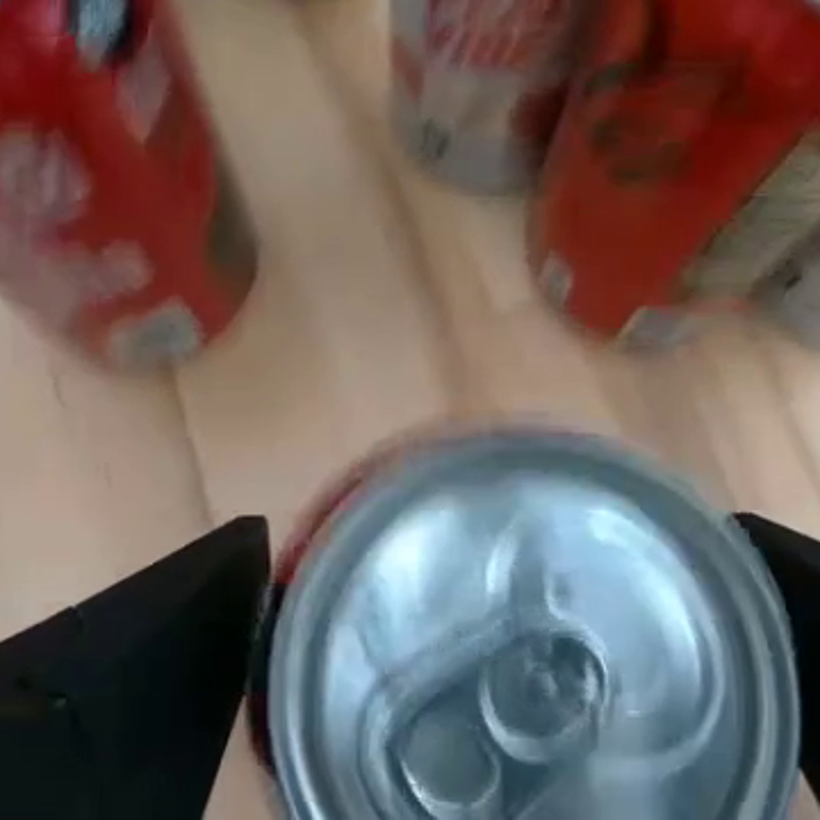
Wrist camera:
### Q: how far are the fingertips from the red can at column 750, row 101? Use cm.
Approximately 7.9cm.

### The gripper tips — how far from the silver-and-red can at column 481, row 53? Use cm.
Approximately 11.9cm.

